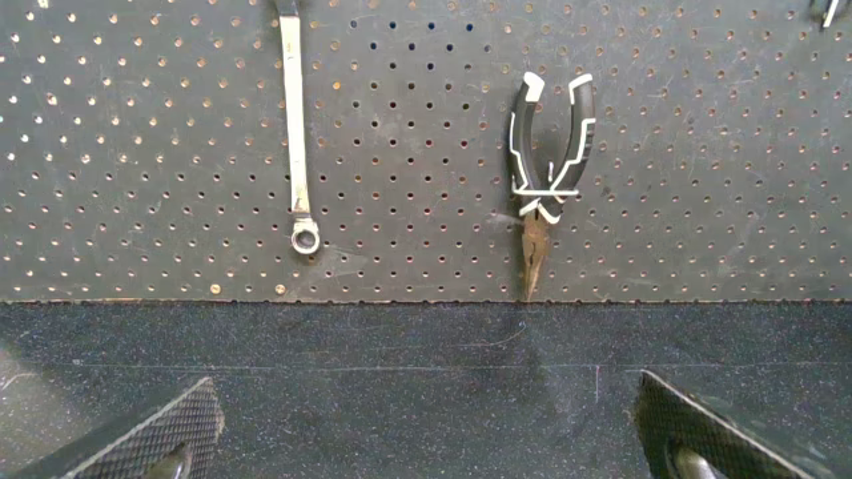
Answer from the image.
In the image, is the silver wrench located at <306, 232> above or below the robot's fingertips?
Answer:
In the image, the silver wrench located at <306, 232> is above the robot's fingertips.
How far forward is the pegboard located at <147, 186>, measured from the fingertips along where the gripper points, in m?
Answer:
Around 0.218 m to go.
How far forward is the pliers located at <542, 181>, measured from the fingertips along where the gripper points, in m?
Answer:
Around 0.247 m to go.
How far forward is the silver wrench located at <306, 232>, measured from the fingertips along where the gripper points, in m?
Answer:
Around 0.225 m to go.
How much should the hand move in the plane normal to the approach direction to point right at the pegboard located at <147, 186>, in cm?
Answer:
To center the pegboard located at <147, 186> on the tool axis, the gripper moves 21.5 cm to the left and 3.2 cm down.
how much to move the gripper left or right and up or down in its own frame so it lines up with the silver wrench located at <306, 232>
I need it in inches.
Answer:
Go 3.9 in to the left and 2.7 in down.
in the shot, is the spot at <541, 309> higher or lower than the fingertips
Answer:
The spot at <541, 309> is higher in the shot.
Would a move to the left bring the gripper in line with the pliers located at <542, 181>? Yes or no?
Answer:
no
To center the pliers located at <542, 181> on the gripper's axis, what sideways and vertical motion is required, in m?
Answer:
In the end effector's frame, pointing the fingers straight at the pliers located at <542, 181> calls for a shift of 0.079 m to the right and 0.032 m down.
